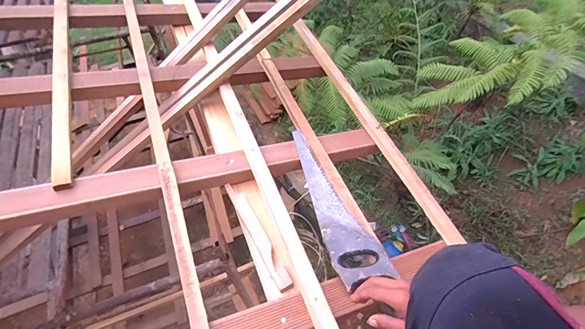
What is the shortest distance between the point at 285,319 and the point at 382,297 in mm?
195

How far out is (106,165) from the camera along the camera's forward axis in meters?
1.037

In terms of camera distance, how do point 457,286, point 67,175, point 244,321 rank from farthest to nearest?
point 67,175
point 244,321
point 457,286

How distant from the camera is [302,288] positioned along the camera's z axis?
656 millimetres

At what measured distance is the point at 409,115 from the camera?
213.2cm

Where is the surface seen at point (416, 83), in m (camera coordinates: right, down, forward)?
(0.872, -0.573, 2.437)

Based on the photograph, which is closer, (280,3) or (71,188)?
(71,188)

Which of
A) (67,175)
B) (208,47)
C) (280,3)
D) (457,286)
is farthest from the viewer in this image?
(208,47)

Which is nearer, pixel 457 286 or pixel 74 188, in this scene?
pixel 457 286

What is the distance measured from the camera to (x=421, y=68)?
88.35 inches

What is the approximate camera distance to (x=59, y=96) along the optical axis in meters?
0.822

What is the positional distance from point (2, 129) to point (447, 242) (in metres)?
2.117

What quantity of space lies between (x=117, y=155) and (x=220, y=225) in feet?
5.069

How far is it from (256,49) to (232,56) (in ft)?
0.232

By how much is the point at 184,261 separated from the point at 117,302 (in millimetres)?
841

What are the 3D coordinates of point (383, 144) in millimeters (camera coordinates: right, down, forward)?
(246, -55, 938)

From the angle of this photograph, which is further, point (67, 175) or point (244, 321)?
point (67, 175)

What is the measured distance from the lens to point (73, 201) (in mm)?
705

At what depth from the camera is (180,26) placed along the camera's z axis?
1.203 m

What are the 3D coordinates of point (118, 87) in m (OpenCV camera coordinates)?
(-0.476, -0.211, 0.946)

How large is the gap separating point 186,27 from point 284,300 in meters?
0.986

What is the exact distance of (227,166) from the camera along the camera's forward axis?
2.695 feet

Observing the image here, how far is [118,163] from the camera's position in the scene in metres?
1.042
